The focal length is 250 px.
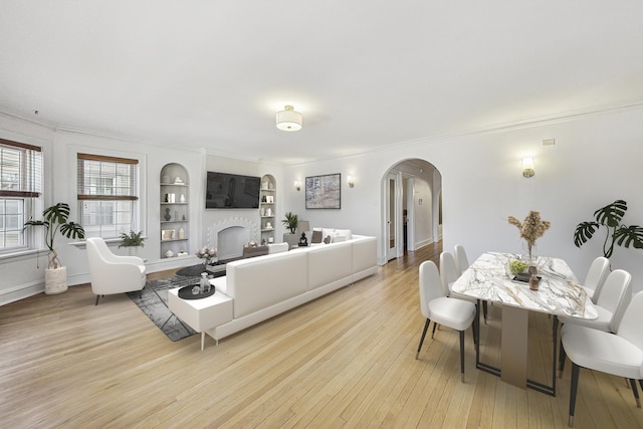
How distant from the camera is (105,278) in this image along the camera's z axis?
3.58 m

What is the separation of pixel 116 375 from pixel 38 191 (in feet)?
12.6

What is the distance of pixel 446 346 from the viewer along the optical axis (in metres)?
2.52

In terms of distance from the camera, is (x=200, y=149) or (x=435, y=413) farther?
(x=200, y=149)

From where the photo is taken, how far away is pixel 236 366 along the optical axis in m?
2.19

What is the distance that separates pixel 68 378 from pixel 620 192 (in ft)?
21.5

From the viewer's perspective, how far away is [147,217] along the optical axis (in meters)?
5.24

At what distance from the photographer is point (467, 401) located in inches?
71.3

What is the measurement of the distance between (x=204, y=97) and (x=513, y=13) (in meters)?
3.17

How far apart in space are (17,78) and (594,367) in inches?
223

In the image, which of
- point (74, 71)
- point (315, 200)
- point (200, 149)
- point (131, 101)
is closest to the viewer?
point (74, 71)

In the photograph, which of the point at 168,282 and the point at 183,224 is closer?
the point at 168,282

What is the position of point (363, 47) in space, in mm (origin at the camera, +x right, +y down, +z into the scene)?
(360, -1439, 2150)

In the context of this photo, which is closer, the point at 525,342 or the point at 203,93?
the point at 525,342

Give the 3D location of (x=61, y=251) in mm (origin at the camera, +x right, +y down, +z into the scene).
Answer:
(-4523, 647, 4340)

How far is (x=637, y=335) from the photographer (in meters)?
1.63

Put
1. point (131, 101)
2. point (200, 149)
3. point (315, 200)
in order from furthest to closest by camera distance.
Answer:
point (315, 200) > point (200, 149) > point (131, 101)

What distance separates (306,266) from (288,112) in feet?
6.88

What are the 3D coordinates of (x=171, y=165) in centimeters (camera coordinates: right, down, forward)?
(-353, -116, 586)

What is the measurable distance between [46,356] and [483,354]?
13.6ft

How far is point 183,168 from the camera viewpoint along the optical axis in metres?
5.97

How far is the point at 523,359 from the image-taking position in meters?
1.92

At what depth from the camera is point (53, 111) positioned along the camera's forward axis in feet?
11.8
